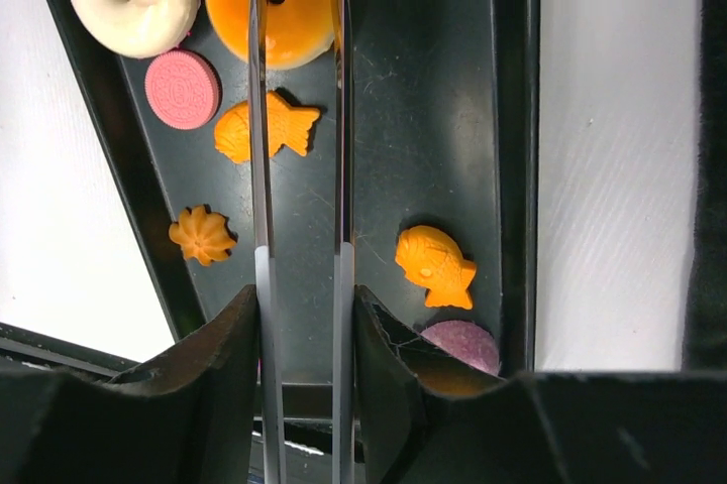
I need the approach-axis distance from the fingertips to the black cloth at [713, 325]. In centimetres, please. 3.2
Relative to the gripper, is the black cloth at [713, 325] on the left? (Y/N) N
